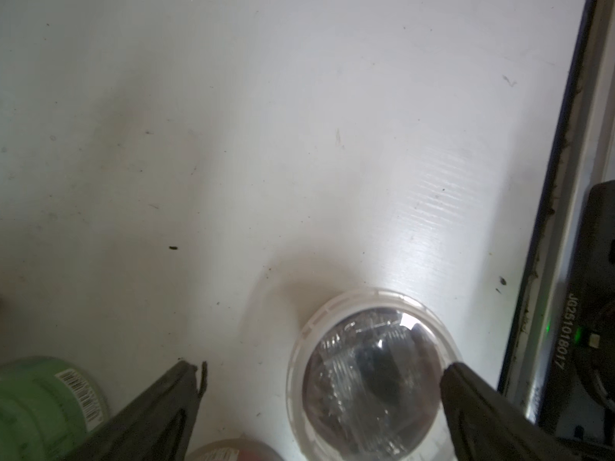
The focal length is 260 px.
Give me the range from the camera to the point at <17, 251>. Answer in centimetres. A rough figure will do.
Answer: approximately 16 centimetres
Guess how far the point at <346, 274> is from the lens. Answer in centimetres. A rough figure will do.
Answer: approximately 16 centimetres
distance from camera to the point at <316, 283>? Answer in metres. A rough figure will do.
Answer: approximately 0.16 metres
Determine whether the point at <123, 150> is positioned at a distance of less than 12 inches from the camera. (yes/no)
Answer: yes
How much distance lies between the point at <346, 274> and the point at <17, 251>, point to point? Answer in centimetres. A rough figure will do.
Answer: approximately 19 centimetres
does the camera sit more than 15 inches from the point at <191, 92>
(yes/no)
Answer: no
